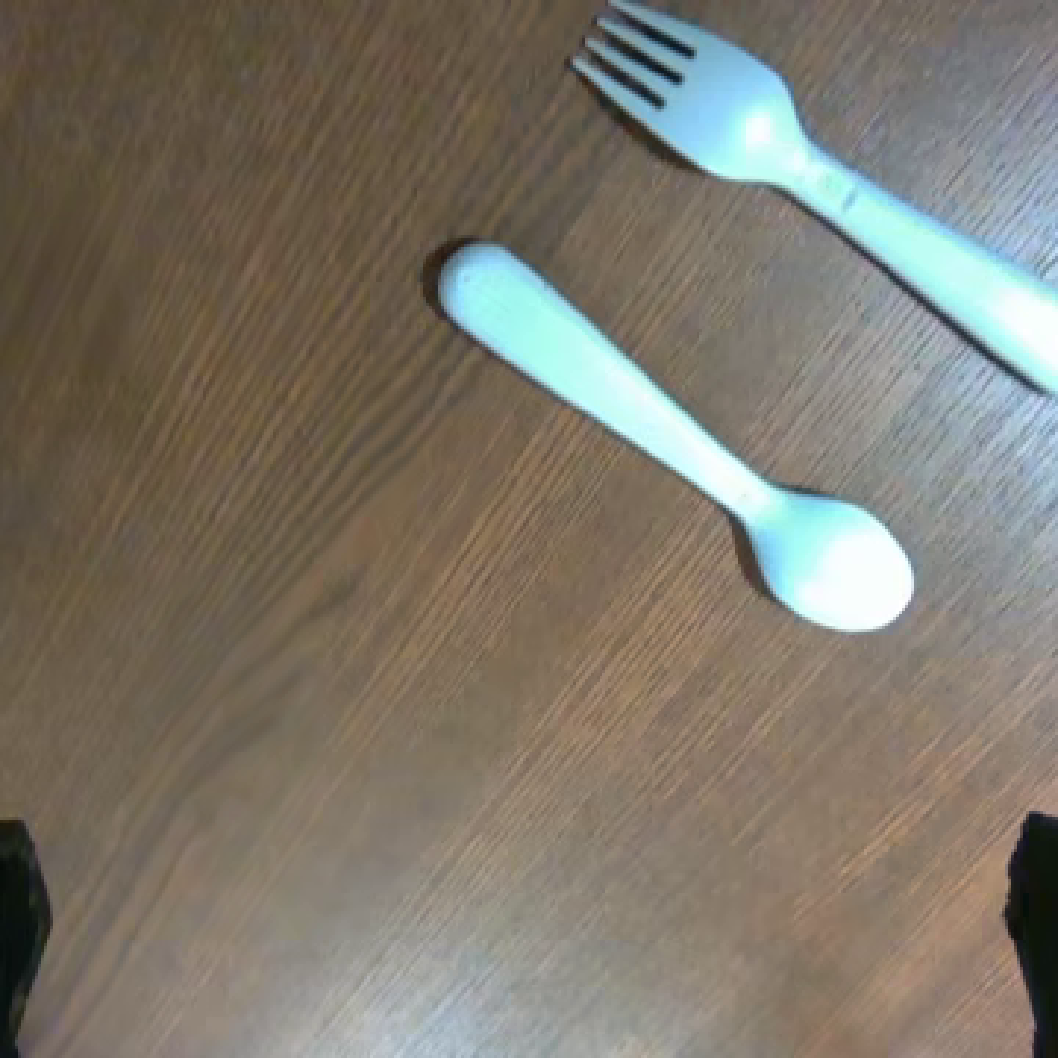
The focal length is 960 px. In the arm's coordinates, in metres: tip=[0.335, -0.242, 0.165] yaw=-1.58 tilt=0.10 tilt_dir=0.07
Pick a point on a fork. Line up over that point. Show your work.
Fork: at (692, 86)
Going straight down, the gripper lands at: (511, 445)
Offset right in the picture ≈ 0.041 m
Offset up in the picture ≈ 0.088 m
Picture right, in the arm's axes = (cos(yaw), sin(yaw)) = (cos(-1.58), sin(-1.58)) = (-0.009, -1.000)
Picture up, in the arm's axes = (-sin(yaw), cos(yaw)) = (1.000, -0.009)
Move = offset right · picture right + offset up · picture up = 0.041 · (-0.009, -1.000) + 0.088 · (1.000, -0.009) = (0.088, -0.042) m
Target = tip + move = (0.335, -0.242) + (0.088, -0.042) = (0.423, -0.284) m
Distance to move = √(0.088² + (-0.042)²) = 0.098 m
Lined up already (within 0.02 m)? 0.098 ≥ 0.02, so no
